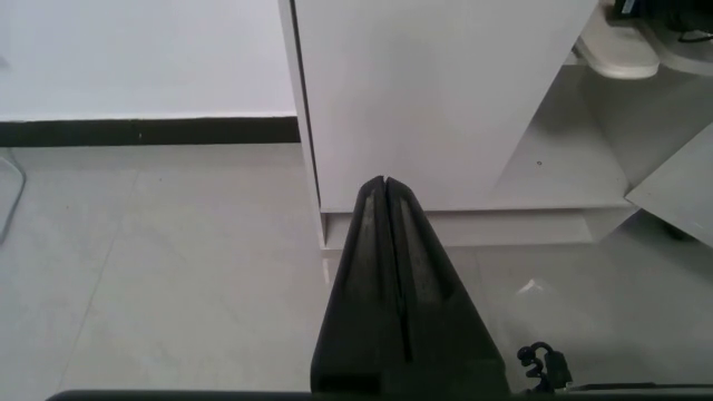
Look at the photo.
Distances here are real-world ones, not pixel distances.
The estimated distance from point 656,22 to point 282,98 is forty-eight centimetres.
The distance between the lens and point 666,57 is thirty-one centimetres.
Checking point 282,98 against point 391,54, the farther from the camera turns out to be point 282,98.
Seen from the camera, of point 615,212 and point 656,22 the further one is point 615,212.
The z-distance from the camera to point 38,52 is fifty-two centimetres.
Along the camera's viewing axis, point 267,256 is fifty-six centimetres out.
